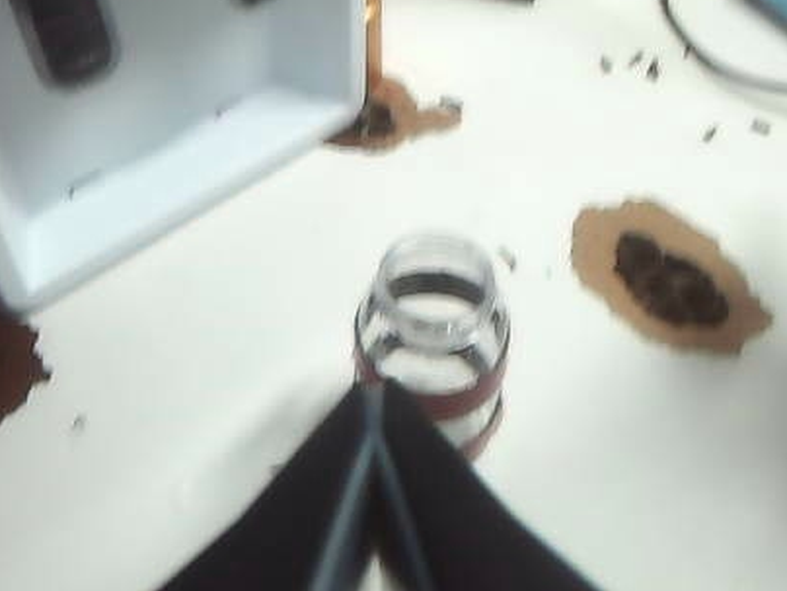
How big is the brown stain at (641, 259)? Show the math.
True size ≈ 11.3 cm
Endpoints: (581, 214), (746, 338)
Size in pixels = √((746 - 581)² + (338 - 214)²) = 206 px
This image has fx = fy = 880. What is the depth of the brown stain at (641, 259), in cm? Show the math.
Depth = focal length × true size / size in pixels = 880 × 11.3 / 206 = 48.3 cm
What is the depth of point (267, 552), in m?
0.068
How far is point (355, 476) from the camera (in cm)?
8.3
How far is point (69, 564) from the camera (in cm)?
39.0
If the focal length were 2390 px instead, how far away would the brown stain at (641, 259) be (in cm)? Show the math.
Depth = focal length × true size / size in pixels = 2390 × 11.3 / 206 = 131.1 cm
